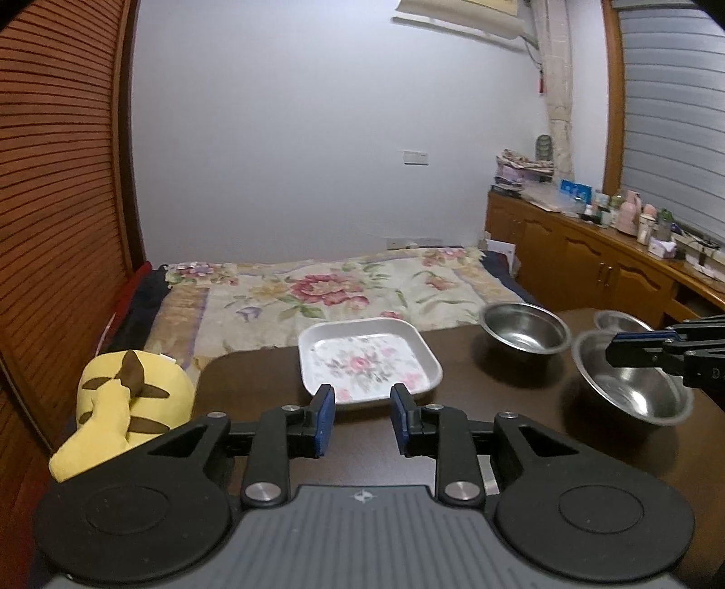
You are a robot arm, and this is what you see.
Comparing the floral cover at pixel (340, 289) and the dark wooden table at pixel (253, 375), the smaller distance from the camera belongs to the dark wooden table.
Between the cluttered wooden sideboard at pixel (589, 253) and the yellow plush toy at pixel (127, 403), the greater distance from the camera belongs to the cluttered wooden sideboard.
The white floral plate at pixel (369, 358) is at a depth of 390 millimeters.
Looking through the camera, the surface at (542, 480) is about 59 millimeters away.
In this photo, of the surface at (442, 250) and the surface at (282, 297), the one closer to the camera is the surface at (282, 297).
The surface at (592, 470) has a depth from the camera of 59 millimeters.
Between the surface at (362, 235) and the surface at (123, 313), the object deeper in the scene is the surface at (362, 235).
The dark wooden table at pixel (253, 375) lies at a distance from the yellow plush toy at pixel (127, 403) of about 204 millimeters.
